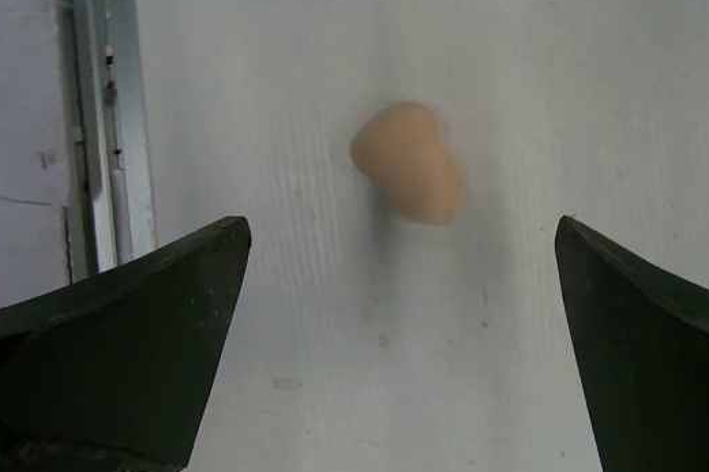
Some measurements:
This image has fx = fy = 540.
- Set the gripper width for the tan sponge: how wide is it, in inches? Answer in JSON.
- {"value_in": 1.4}
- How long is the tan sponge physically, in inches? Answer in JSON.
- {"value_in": 2.2}
